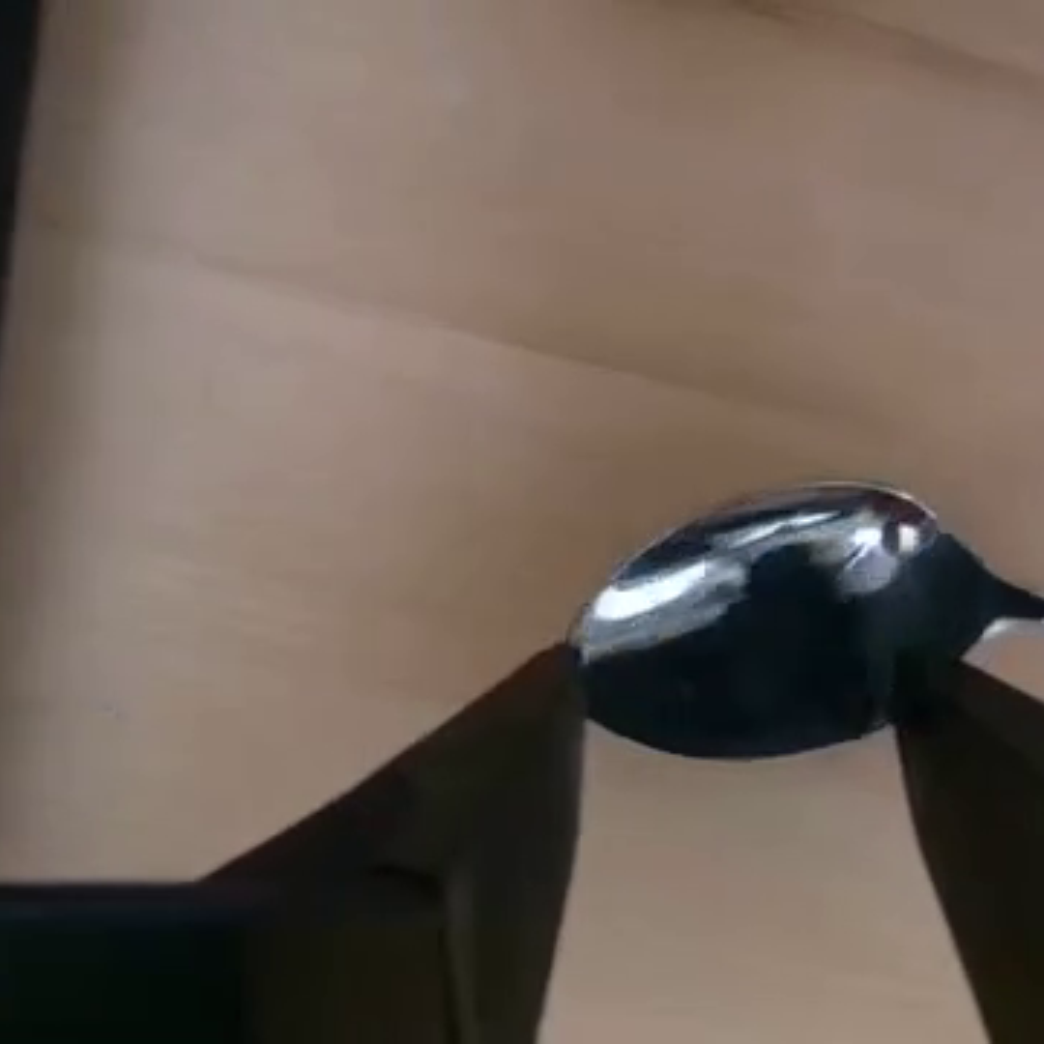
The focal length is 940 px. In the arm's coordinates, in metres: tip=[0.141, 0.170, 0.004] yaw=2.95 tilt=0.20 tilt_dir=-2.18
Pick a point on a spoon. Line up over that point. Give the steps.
Spoon: pixel (790, 616)
Spot straight below the gripper: (746, 683)
Error right in the picture ≈ 0.005 m
Error up in the picture ≈ 0.008 m
Picture right, in the arm's axes = (cos(yaw), sin(yaw)) = (cos(2.95), sin(2.95)) = (-0.982, 0.190)
Picture up, in the arm's axes = (-sin(yaw), cos(yaw)) = (-0.190, -0.982)
Move = error right × picture right + error up × picture up = 0.005 × (-0.982, 0.190) + 0.008 × (-0.190, -0.982) = (-0.006, -0.007) m
New position = tip + move = (0.141, 0.170) + (-0.006, -0.007) = (0.135, 0.163) m
Distance to move = √((-0.006)² + (-0.007)²) = 0.009 m
Lined up to begin with (within 0.02 m)? 0.009 < 0.02, so yes
